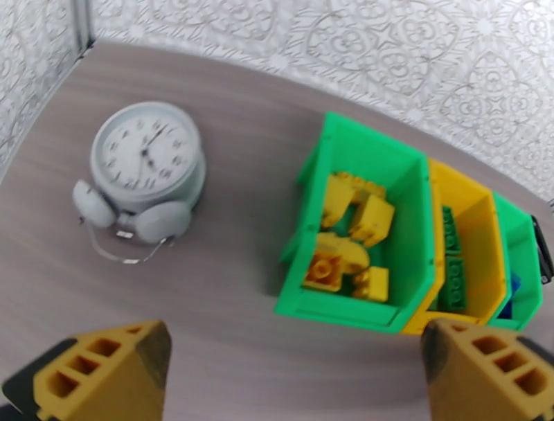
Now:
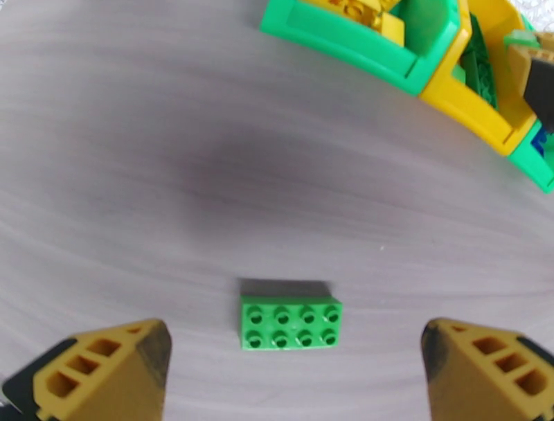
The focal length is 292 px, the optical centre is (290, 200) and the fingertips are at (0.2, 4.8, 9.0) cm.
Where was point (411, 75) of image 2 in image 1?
[393, 324]
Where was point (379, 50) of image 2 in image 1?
[366, 313]
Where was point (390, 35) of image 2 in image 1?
[377, 289]
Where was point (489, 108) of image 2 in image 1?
[458, 316]
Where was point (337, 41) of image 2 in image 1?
[335, 315]
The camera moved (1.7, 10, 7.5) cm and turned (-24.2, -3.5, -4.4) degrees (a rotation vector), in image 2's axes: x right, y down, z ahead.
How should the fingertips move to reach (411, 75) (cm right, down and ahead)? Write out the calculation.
Same point in image 1: (393, 324)
Lens distortion: too large to triangulate
Depth by eye ≈ 17.4 cm
Right of the camera ≈ 8.4 cm
Down from the camera ≈ -8.6 cm
From the fingertips = (right, down, depth) - fingertips = (8.4, -8.6, 17.4) - (0.2, 4.8, 9.0) = (8.2, -13.4, 8.4) cm
Would the fingertips close on that exact spot? no
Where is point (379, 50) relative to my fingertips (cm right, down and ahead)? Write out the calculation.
Same point in image 1: (366, 313)
Lens distortion: too large to triangulate
Depth by eye ≈ 16.6 cm
Right of the camera ≈ 5.9 cm
Down from the camera ≈ -9.9 cm
From the fingertips = (right, down, depth) - fingertips = (5.9, -9.9, 16.6) - (0.2, 4.8, 9.0) = (5.7, -14.7, 7.6) cm
Would the fingertips close on that exact spot? no
